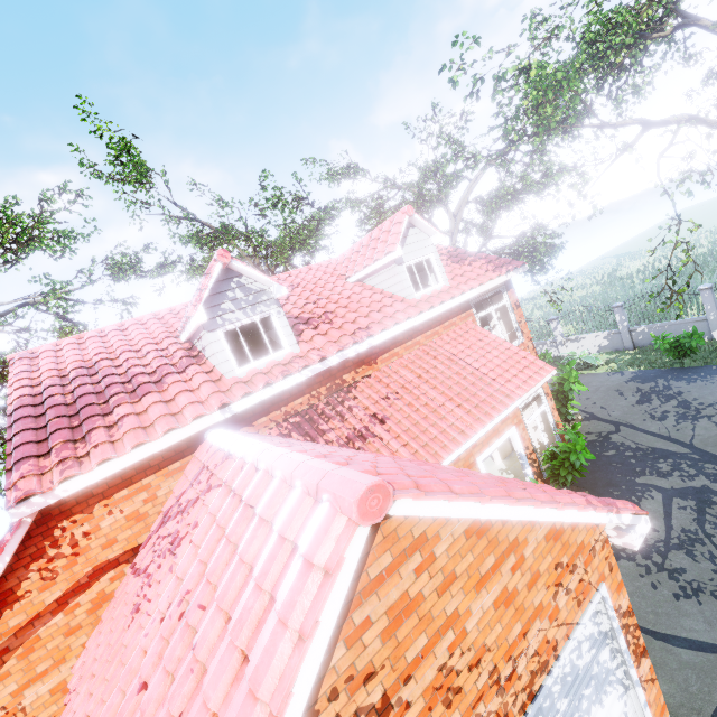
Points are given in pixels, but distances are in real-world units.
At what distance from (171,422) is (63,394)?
329 cm

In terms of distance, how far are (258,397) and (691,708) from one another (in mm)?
8626

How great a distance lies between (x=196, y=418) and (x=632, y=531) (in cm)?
736

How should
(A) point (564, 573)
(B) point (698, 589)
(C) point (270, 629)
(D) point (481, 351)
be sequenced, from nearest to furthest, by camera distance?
(C) point (270, 629)
(A) point (564, 573)
(B) point (698, 589)
(D) point (481, 351)

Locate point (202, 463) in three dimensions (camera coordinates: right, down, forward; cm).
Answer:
(-294, 197, 675)

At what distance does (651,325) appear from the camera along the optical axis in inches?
677

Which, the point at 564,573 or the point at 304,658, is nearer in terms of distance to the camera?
the point at 304,658

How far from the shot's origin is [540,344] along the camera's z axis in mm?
22000

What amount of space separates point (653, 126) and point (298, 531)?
44.1 feet

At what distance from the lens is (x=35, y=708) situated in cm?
599

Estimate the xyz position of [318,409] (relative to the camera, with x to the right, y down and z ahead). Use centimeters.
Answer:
(-101, 130, 912)

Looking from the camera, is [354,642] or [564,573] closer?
[354,642]

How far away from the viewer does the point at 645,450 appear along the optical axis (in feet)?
35.4

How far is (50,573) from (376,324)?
8.39 metres

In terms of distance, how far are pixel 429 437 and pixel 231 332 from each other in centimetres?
538

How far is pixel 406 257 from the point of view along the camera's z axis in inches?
446

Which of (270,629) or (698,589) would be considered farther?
(698,589)

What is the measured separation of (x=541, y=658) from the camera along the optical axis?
12.2 feet

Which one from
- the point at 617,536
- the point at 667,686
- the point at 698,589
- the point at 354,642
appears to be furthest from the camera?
the point at 698,589

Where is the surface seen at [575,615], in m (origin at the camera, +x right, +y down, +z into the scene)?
(2.48, 2.94, 4.11)

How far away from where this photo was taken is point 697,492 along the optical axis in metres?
8.68

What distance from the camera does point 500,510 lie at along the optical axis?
126 inches

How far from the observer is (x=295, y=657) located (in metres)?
2.18
